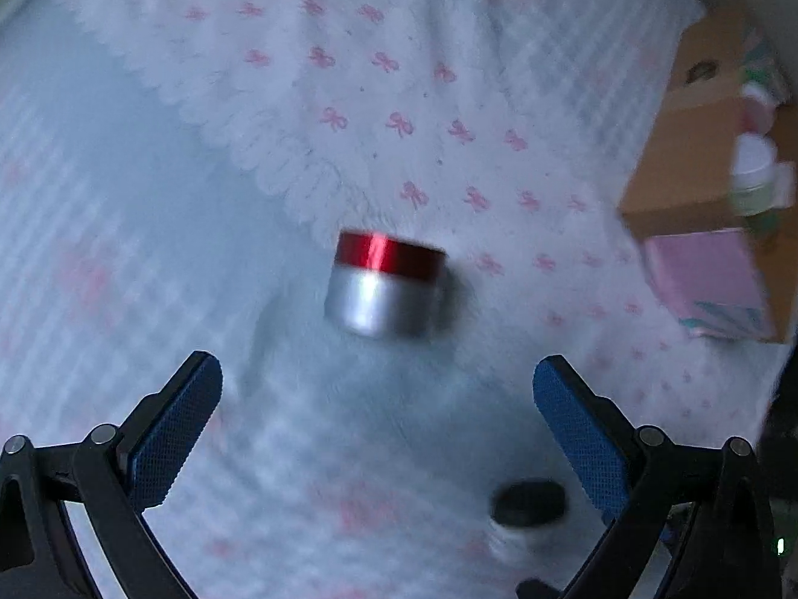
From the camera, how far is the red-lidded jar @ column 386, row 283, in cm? About 14.9 cm.
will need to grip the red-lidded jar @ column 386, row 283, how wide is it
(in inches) Best guess: 1.9 in.
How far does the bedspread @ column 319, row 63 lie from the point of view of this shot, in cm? Somewhere near 18.9 cm.
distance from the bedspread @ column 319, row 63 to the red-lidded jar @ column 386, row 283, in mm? 133 mm or so.
